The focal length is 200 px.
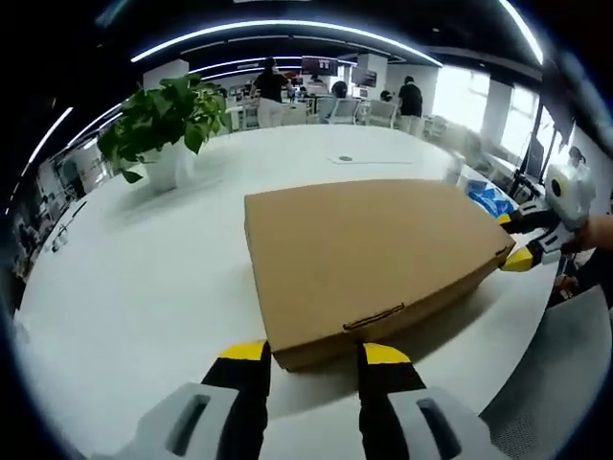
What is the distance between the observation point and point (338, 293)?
0.113 metres

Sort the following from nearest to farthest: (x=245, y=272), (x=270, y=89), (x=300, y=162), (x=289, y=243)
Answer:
(x=289, y=243), (x=245, y=272), (x=300, y=162), (x=270, y=89)

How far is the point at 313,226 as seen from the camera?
0.498ft

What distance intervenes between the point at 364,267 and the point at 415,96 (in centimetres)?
375.6

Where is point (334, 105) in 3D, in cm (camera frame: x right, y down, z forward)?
(22.8, -177.4, 202.4)

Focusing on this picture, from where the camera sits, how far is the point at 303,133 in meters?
0.756

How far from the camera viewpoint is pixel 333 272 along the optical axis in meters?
0.123

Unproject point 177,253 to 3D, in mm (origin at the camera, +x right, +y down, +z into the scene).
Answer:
(-212, 6, 256)

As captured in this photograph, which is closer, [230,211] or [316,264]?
[316,264]

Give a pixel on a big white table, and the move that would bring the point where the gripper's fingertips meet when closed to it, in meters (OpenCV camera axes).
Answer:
(144, 268), offset (-0.267, -0.021, 0.106)

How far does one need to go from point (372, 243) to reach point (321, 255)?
0.039 meters

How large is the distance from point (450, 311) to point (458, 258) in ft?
0.356

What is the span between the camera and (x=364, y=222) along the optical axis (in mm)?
159

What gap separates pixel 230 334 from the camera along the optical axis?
0.181m

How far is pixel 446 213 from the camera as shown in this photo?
0.182 meters

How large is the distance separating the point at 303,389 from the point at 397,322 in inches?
4.12

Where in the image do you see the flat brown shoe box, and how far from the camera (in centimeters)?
(369, 254), 13.5 centimeters

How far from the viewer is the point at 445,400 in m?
0.046

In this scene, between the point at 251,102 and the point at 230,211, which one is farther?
the point at 251,102
